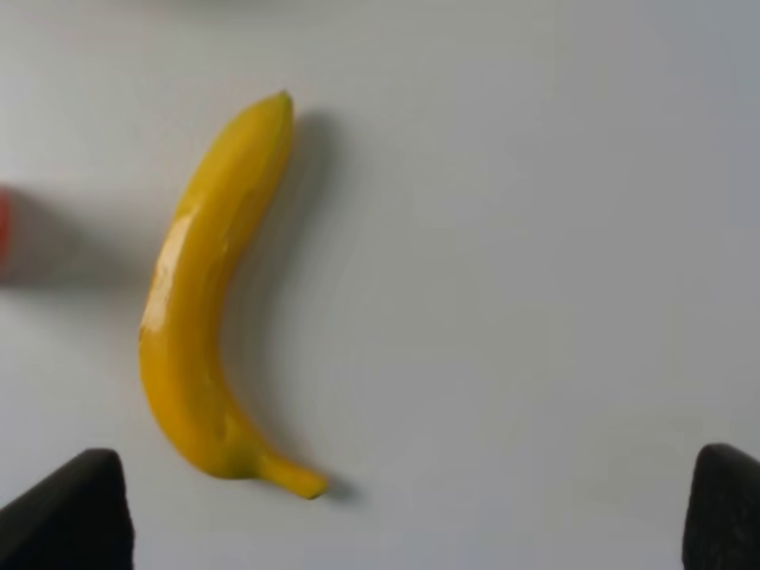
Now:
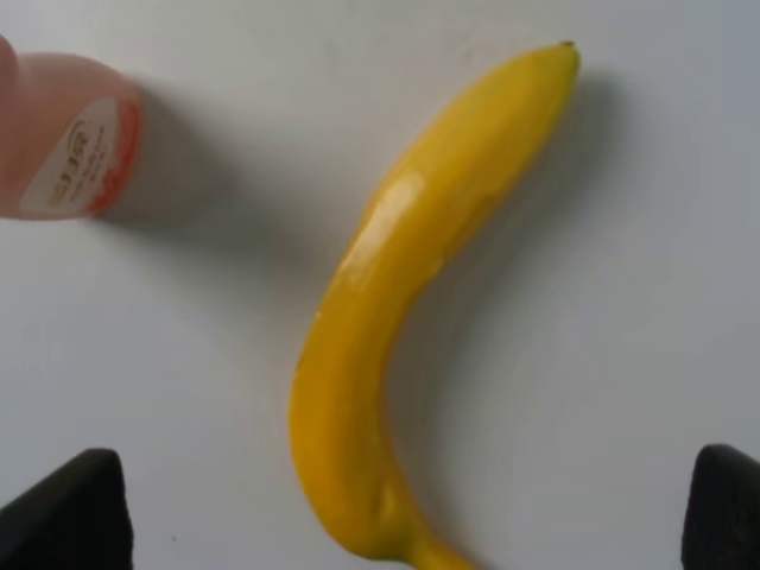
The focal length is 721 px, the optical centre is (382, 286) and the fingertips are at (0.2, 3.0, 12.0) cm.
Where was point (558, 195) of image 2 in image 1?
[312, 195]
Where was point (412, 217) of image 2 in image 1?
[199, 218]
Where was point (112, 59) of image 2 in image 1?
out of view
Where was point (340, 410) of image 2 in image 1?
[175, 359]
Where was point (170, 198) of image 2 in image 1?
[40, 263]
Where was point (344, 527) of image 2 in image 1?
[199, 453]
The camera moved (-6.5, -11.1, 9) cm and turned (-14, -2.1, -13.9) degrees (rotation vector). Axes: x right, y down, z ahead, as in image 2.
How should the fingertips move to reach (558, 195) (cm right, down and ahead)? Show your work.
Match in image 1: (312, 195)
Lens distortion: small
Corrected for the turn = (312, 195) rotated by (14, 2.1, 13.9) degrees = (382, -4)
Disparity in y = -4 - 195 = -199 px
Pixels from centre = -4 - 286 = -290 px
Depth = (focal length * move down - pixels from centre * move ahead) / disparity = (721 * (-11.1) - (-290) * 9) / (-199) = (-8003.1 - (-2610)) / (-199) = -5393.1 / (-199) = 27.1 cm
Right of the camera = (x - centre x) * depth / focal length = (558 - 382) * 27.1 / 721 = 6.6 cm
Down from the camera = (y - centre y) * depth / focal length = (195 - 286) * 27.1 / 721 = -3.4 cm
Offset = (right, down, depth) - fingertips = (6.6, -3.4, 27.1) - (0.2, 3.0, 12.0) = (6.4, -6.4, 15.1) cm
Between the fingers? no
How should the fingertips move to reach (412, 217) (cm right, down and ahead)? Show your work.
Match in image 1: (199, 218)
Lens distortion: small
Corrected for the turn = (199, 218) rotated by (14, 2.1, 13.9) degrees = (261, -7)
Disparity in y = -7 - 217 = -224 px
Pixels from centre = -7 - 286 = -293 px
Depth = (focal length * move down - pixels from centre * move ahead) / disparity = (721 * (-11.1) - (-293) * 9) / (-224) = (-8003.1 - (-2637)) / (-224) = -5366.1 / (-224) = 24.0 cm
Right of the camera = (x - centre x) * depth / focal length = (412 - 382) * 24.0 / 721 = 1.0 cm
Down from the camera = (y - centre y) * depth / focal length = (217 - 286) * 24.0 / 721 = -2.3 cm
Offset = (right, down, depth) - fingertips = (1.0, -2.3, 24.0) - (0.2, 3.0, 12.0) = (0.8, -5.3, 12.0) cm
Between the fingers? no
